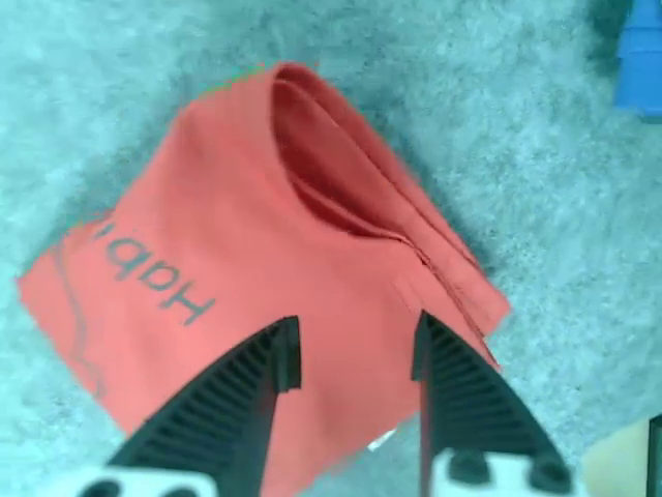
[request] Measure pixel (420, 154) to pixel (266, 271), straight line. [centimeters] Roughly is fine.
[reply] Straight line: 8 cm.
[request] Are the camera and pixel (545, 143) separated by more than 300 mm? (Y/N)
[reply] N
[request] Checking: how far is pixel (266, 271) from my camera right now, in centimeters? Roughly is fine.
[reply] That's 20 cm.
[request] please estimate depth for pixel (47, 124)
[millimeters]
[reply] Roughly 193 mm.
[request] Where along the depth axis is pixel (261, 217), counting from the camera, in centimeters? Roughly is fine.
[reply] Maybe 20 cm.
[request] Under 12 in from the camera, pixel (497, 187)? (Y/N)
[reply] Y
